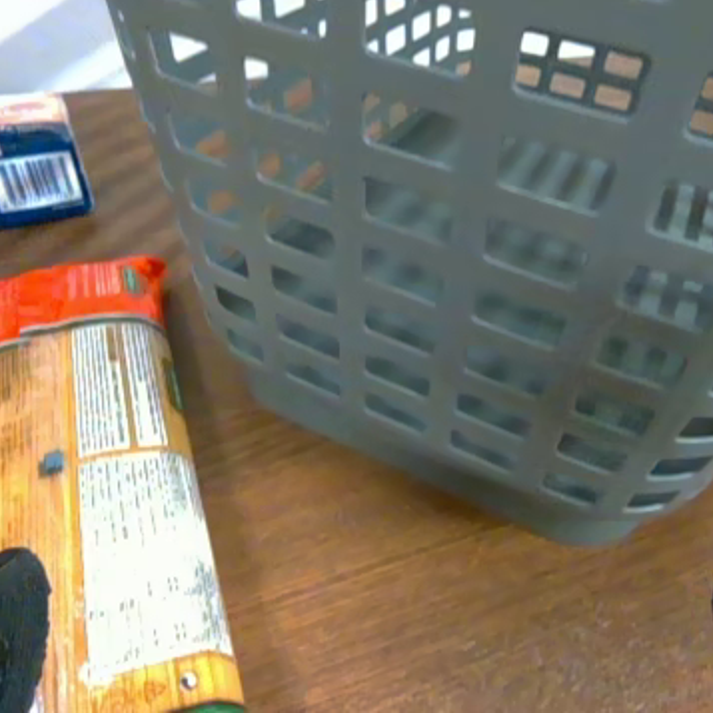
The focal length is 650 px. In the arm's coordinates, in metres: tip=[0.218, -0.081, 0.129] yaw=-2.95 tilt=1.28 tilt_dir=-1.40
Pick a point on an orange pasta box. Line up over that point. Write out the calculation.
Orange pasta box: pixel (84, 492)
Where the gripper would land: below the image
Error right in the image ≈ -0.104 m
Error up in the image ≈ 0.088 m
Image right, in the arm's axes = (cos(yaw), sin(yaw)) = (cos(-2.95), sin(-2.95)) = (-0.982, -0.190)
Image up, in the arm's axes = (-sin(yaw), cos(yaw)) = (0.190, -0.982)
Move = error right * image right + error up * image up = -0.104 * (-0.982, -0.190) + 0.088 * (0.190, -0.982) = (0.119, -0.067) m
Target = tip + move = (0.218, -0.081) + (0.119, -0.067) = (0.337, -0.148) m
Length of the move = sqrt(0.119^2 + (-0.067)^2) = 0.137 m
Lined up before moving (within 0.02 m)? 0.137 >= 0.02, so no
